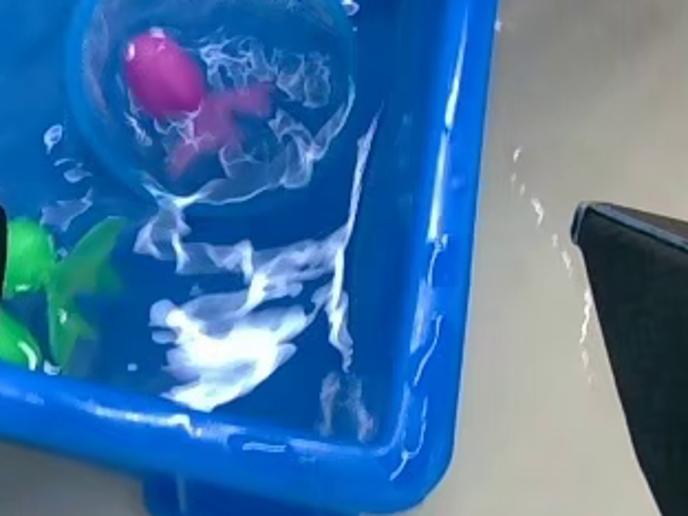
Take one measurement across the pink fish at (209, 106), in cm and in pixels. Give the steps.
Physical span ≈ 2.9 cm
Opposite edges: (180, 44), (231, 151)
Span in pixels = √((231 − 180)² + (151 − 44)²) = 119 px
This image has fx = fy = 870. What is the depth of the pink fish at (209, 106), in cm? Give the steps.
Depth = focal length × physical span ÷ span in pixels = 870 × 2.9 ÷ 119 = 21.2 cm
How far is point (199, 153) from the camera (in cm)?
20.6
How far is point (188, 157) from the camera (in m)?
0.20
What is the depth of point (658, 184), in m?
0.24
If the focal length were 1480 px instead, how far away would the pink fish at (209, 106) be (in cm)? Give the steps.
Depth = focal length × physical span ÷ span in pixels = 1480 × 2.9 ÷ 119 = 36.1 cm
